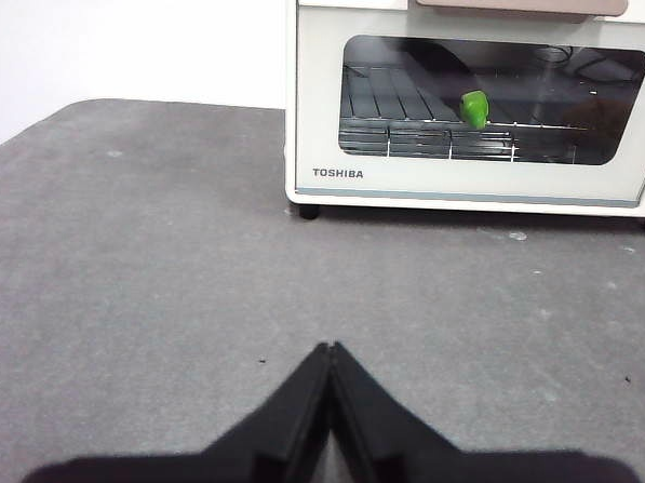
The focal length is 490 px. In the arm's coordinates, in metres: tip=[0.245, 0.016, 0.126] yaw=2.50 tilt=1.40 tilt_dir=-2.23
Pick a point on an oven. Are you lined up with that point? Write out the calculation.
Oven: at (461, 179)
Going straight down, the gripper lands: below the picture
Gap right in the picture ≈ 0.114 m
Gap up in the picture ≈ 0.295 m
Picture right, in the arm's axes = (cos(yaw), sin(yaw)) = (cos(2.50), sin(2.50)) = (-0.801, 0.598)
Picture up, in the arm's axes = (-sin(yaw), cos(yaw)) = (-0.598, -0.801)
Move = gap right · picture right + gap up · picture up = 0.114 · (-0.801, 0.598) + 0.295 · (-0.598, -0.801) = (-0.268, -0.168) m
New position = tip + move = (0.245, 0.016) + (-0.268, -0.168) = (-0.023, -0.152) m
Length of the move = √((-0.268)² + (-0.168)²) = 0.316 m
Lined up (within 0.02 m)? 0.316 ≥ 0.02, so no
